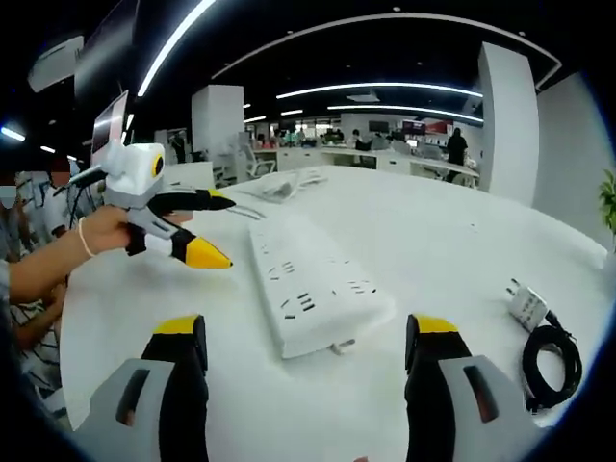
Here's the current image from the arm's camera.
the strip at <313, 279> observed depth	164 millimeters
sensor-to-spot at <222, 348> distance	135 millimeters
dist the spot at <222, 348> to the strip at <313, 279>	96 millimeters
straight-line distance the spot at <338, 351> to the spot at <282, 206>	342 millimeters
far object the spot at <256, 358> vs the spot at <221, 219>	the spot at <221, 219>
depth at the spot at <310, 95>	4599 millimeters
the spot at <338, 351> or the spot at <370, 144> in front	the spot at <338, 351>
